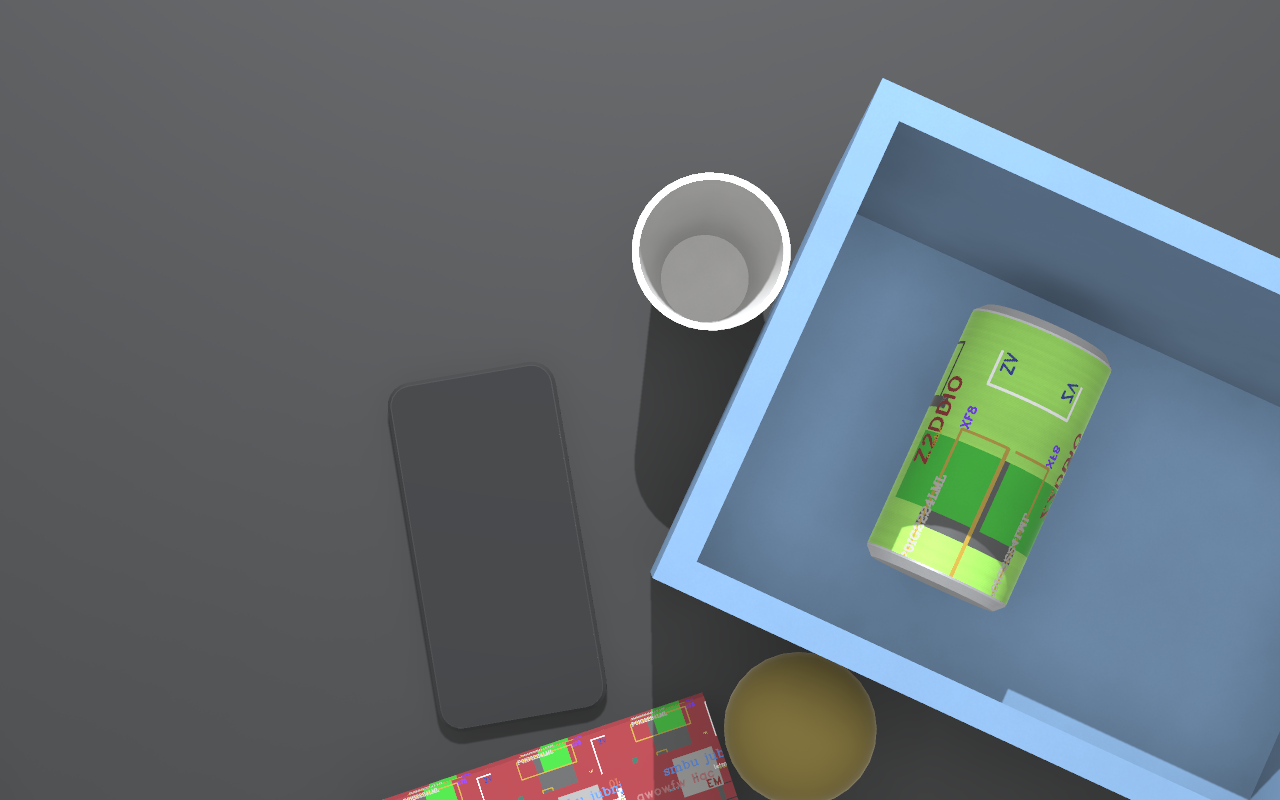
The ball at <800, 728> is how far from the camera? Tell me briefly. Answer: The z-distance from the camera to the ball at <800, 728> is 973 mm.
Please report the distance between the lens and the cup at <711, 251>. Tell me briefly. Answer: The cup at <711, 251> appears at a camera distance of 1049 mm.
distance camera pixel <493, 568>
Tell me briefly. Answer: The depth of pixel <493, 568> is 1035 mm.
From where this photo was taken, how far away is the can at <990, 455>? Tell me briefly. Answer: From where the picture was taken, the can at <990, 455> is about 978 mm away.
